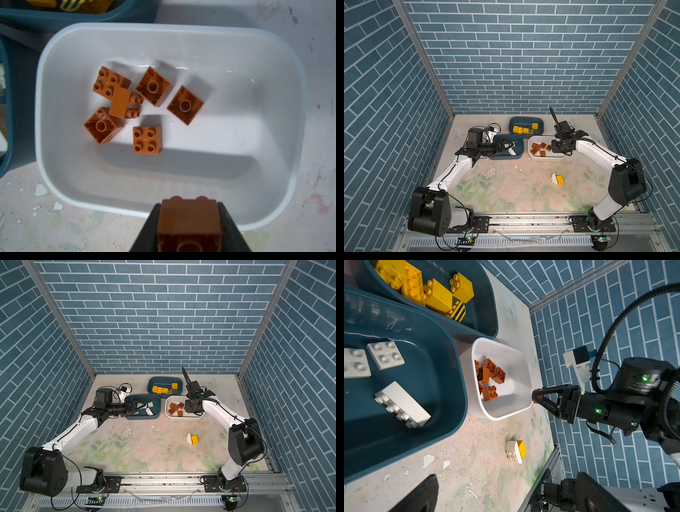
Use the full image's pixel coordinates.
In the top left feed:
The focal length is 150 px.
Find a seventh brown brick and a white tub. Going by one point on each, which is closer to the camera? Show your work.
Seventh brown brick: pixel (189, 218), depth: about 7.3 cm
White tub: pixel (247, 128), depth: about 19.1 cm
Comparison: 7.3 < 19.1
Answer: seventh brown brick
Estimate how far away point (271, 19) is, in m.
0.18
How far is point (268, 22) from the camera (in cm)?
18.4
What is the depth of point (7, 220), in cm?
23.6
